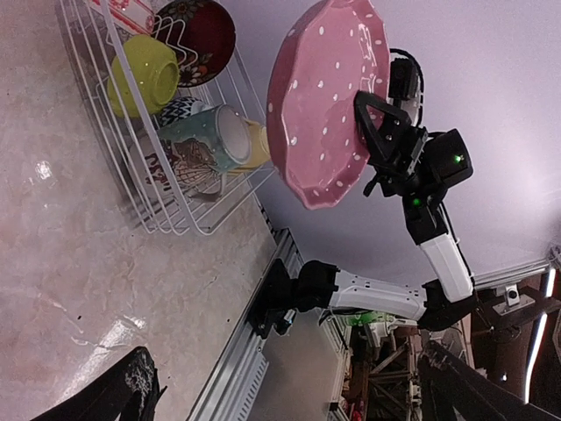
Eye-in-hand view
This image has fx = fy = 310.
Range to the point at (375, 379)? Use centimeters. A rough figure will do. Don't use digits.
three hundred twenty-six centimetres
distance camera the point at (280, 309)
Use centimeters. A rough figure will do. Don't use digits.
sixty-one centimetres
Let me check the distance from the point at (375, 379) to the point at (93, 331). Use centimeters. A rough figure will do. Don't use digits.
three hundred seventy-eight centimetres
